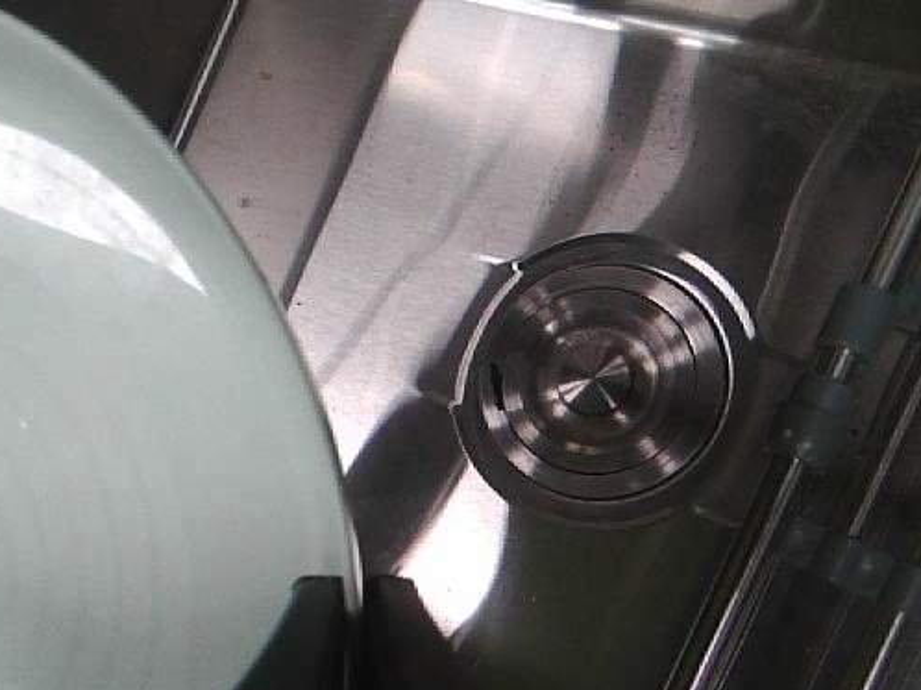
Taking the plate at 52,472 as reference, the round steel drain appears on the right side in the photo.
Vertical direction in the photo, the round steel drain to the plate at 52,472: down.
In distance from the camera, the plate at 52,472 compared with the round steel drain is closer.
